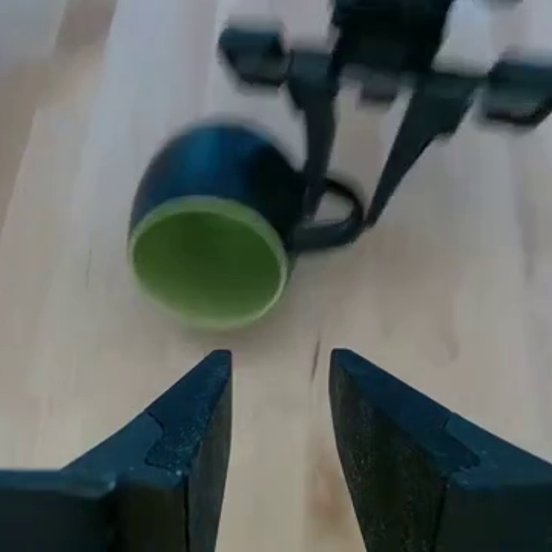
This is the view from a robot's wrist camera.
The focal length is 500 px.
Which way should I jog the tool to line it up with the dark mug at pixel column 220, row 235, left or right? Left.
Which way should I jog the tool to line it up with the mug handle at pixel column 315, row 236, left or right? Right.
Determine the axial distance between the fingertips and the mug handle at pixel column 315, row 236. 17.0 centimeters.
Distance from the jaw tips to the dark mug at pixel column 220, row 235 along the approach axis? 18.4 centimeters.
